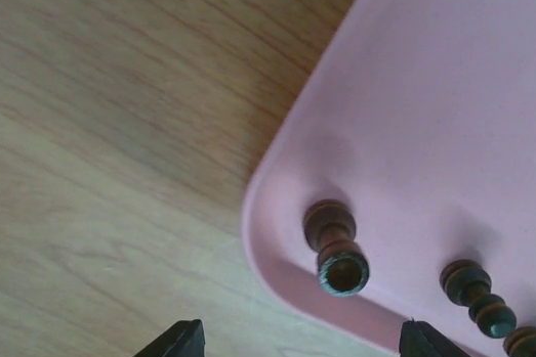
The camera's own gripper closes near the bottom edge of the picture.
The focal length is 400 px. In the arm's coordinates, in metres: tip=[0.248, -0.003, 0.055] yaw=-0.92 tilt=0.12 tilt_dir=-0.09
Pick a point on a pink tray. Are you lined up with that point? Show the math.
Pink tray: at (462, 112)
Spot straight below the gripper: (294, 269)
Error right in the picture: about 0.051 m
Error up in the picture: about 0.049 m
Picture right, in the arm's axes = (cos(yaw), sin(yaw)) = (cos(-0.92), sin(-0.92)) = (0.606, -0.796)
Picture up, in the arm's axes = (-sin(yaw), cos(yaw)) = (0.796, 0.606)
Move = error right * picture right + error up * picture up = 0.051 * (0.606, -0.796) + 0.049 * (0.796, 0.606) = (0.070, -0.011) m
Target = tip + move = (0.248, -0.003) + (0.070, -0.011) = (0.318, -0.014) m
Length of the move = sqrt(0.070^2 + (-0.011)^2) = 0.071 m
Lined up (within 0.02 m)? 0.071 >= 0.02, so no
